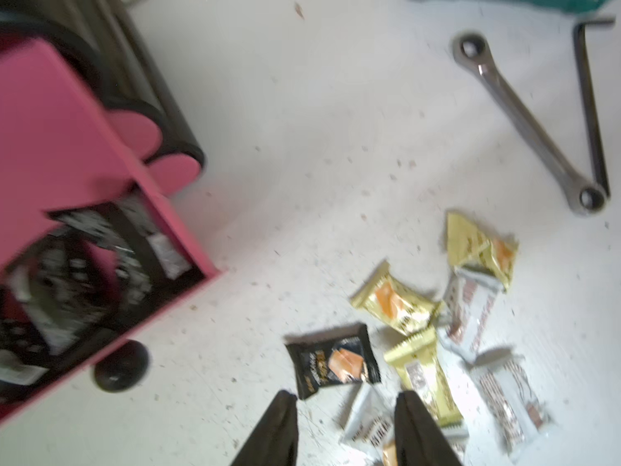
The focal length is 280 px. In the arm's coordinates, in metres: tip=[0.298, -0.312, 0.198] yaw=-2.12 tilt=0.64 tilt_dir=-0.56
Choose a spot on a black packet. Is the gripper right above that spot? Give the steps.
Black packet: at (332, 357)
Spot straight below the gripper: (345, 336)
Offset right in the image ≈ -0.012 m
Offset up in the image ≈ -0.018 m
Image right, in the arm's axes = (cos(yaw), sin(yaw)) = (cos(-2.12), sin(-2.12)) = (-0.522, -0.853)
Image up, in the arm's axes = (-sin(yaw), cos(yaw)) = (0.853, -0.522)
Move = offset right * image right + offset up * image up = -0.012 * (-0.522, -0.853) + (-0.018) * (0.853, -0.522) = (-0.009, 0.020) m
Target = tip + move = (0.298, -0.312) + (-0.009, 0.020) = (0.289, -0.292) m
Distance to move = sqrt((-0.009)^2 + 0.020^2) = 0.022 m
Lined up (within 0.02 m)? 0.022 >= 0.02, so no
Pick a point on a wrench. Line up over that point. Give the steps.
Wrench: at (586, 197)
Spot straight below the gripper: (345, 336)
Offset right in the image ≈ 0.252 m
Offset up in the image ≈ 0.131 m
Image right, in the arm's axes = (cos(yaw), sin(yaw)) = (cos(-2.12), sin(-2.12)) = (-0.522, -0.853)
Image up, in the arm's axes = (-sin(yaw), cos(yaw)) = (0.853, -0.522)
Move = offset right * image right + offset up * image up = 0.252 * (-0.522, -0.853) + 0.131 * (0.853, -0.522) = (-0.020, -0.283) m
Target = tip + move = (0.298, -0.312) + (-0.020, -0.283) = (0.278, -0.595) m
Distance to move = sqrt((-0.020)^2 + (-0.283)^2) = 0.284 m
Already lined up (within 0.02 m)? 0.284 >= 0.02, so no
